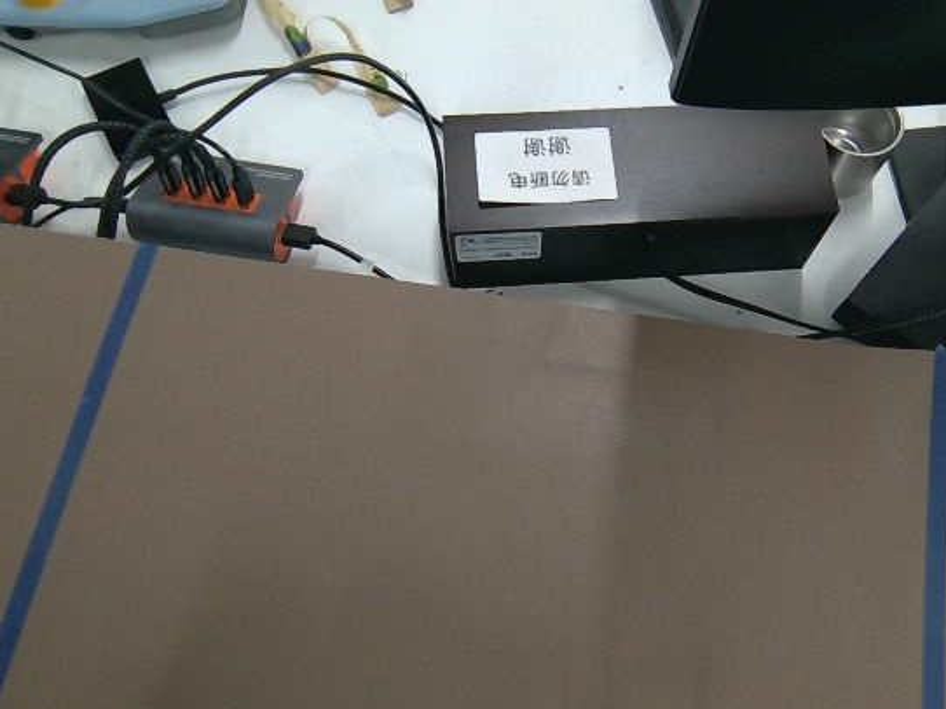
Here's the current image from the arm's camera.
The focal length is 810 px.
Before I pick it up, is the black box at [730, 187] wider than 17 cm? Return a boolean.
false
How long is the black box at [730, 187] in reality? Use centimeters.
22.3 cm
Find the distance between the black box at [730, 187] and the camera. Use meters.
0.472 m
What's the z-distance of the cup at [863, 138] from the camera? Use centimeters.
50.1 cm
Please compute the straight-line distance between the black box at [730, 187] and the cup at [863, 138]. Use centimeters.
10.1 cm
